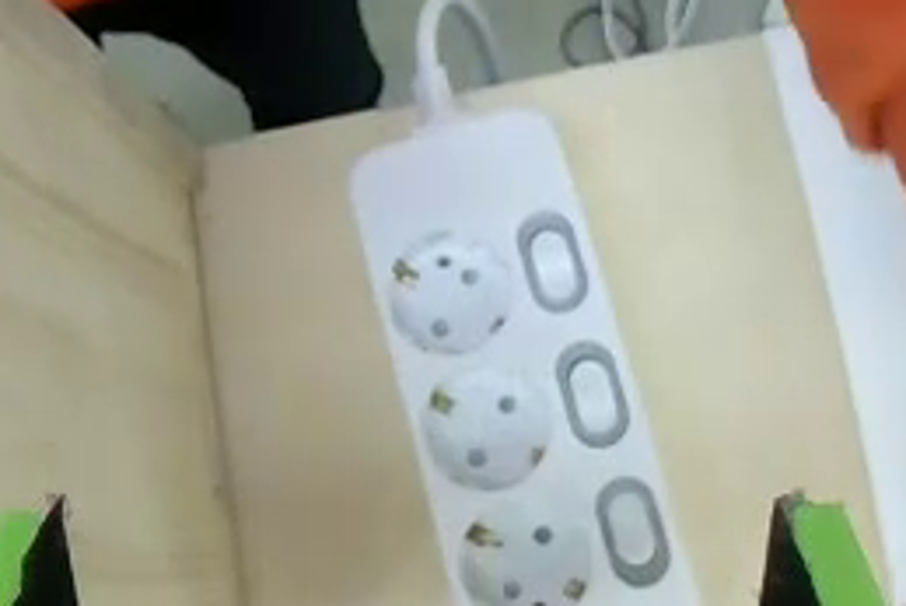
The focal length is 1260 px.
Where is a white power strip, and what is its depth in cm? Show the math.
Pixel: (536, 446)
Opposite edges: (413, 433), (628, 370)
Size in pixels = sqrt((628 - 413)^2 + (433 - 370)^2) = 224 px
Actual size: about 6.6 cm
Distance = focal length * actual size / size in pixels = 1260 * 6.6 / 224 = 37.1 cm
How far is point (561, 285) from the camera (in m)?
0.374
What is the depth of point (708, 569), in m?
0.382
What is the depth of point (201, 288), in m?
0.427
